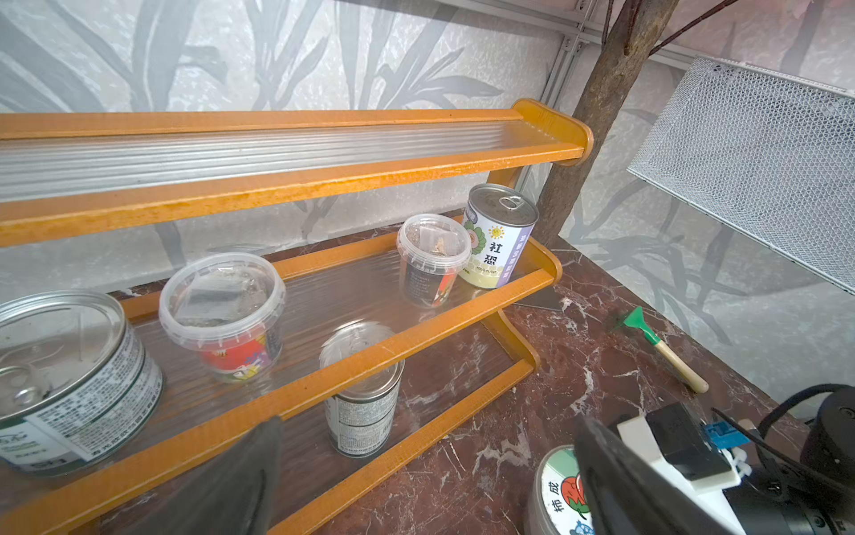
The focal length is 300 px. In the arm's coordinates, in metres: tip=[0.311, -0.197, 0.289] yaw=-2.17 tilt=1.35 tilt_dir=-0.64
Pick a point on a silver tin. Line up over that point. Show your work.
Silver tin: at (81, 380)
Where the gripper would land: below the picture
Gap right in the picture ≈ -0.161 m
Gap up in the picture ≈ 0.039 m
Picture right, in the arm's axes = (cos(yaw), sin(yaw)) = (cos(-2.17), sin(-2.17)) = (-0.564, -0.826)
Picture up, in the arm's axes = (-sin(yaw), cos(yaw)) = (0.826, -0.564)
Move = gap right × picture right + gap up × picture up = -0.161 × (-0.564, -0.826) + 0.039 × (0.826, -0.564) = (0.123, 0.111) m
Goal = tip + move = (0.311, -0.197) + (0.123, 0.111) = (0.434, -0.086) m
Distance to move = √(0.123² + 0.111²) = 0.166 m
Already lined up (within 0.02 m)? 0.166 ≥ 0.02, so no
